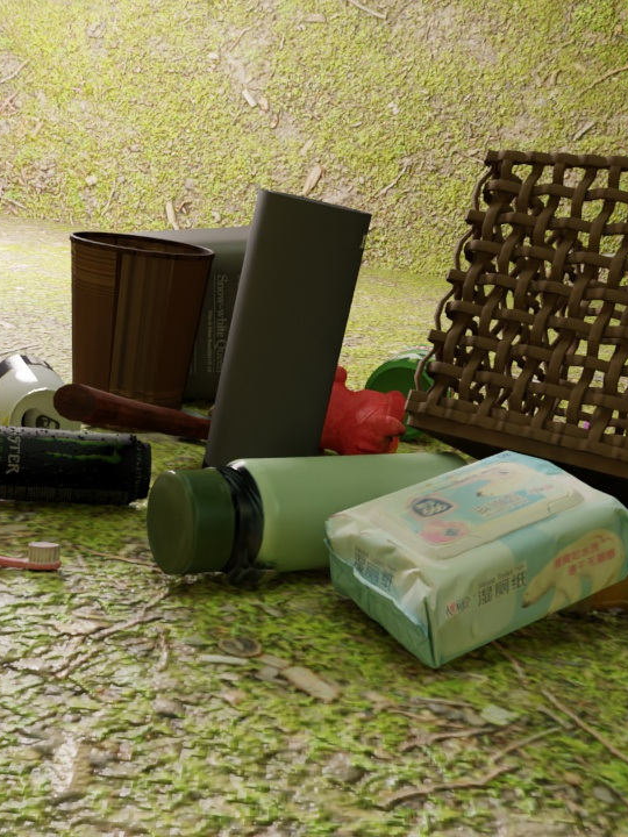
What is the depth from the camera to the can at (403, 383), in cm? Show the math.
Opposite edges: (404, 350), (404, 441)
Actual size across the line of sight ≈ 9.8 cm
Size in pixels = 441 - 350 = 91 px
Focal length ≈ 1070 px
Depth = focal length * actual size / size in pixels = 1070 * 9.8 / 91 = 115.2 cm
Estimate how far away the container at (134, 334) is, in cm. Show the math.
Opposite edges: (111, 232), (96, 424)
Actual size across the line of sight ≈ 18.1 cm
Size in pixels = sqrt((111 - 96)^2 + (424 - 232)^2) = 193 px
Depth = focal length * actual size / size in pixels = 1070 * 18.1 / 193 = 100.3 cm
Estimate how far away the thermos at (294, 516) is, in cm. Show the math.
Opposite edges: (159, 475), (463, 465)
Actual size across the line of sight ≈ 20.4 cm
Size in pixels = sqrt((463 - 159)^2 + (475 - 465)^2) = 304 px
Depth = focal length * actual size / size in pixels = 1070 * 20.4 / 304 = 71.8 cm
